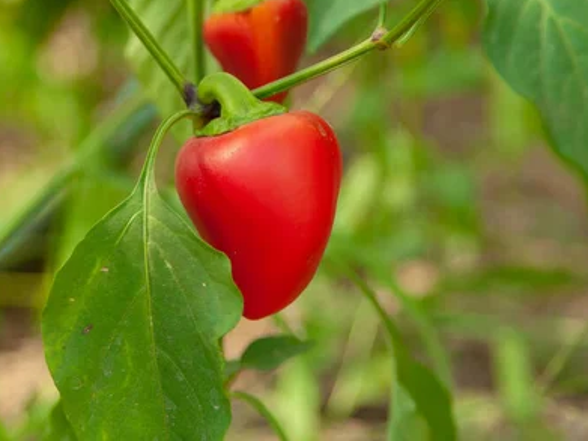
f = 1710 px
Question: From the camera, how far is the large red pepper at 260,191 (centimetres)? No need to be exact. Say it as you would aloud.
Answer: forty-six centimetres

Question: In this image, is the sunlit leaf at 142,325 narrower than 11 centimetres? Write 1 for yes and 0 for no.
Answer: 1

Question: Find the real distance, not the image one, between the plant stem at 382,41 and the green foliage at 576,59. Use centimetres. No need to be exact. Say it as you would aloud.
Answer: six centimetres

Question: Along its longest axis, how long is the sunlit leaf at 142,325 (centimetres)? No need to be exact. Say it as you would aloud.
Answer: eight centimetres

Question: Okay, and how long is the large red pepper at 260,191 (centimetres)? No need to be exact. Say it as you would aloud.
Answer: six centimetres

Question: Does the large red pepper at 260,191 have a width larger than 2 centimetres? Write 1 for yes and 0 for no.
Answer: 1

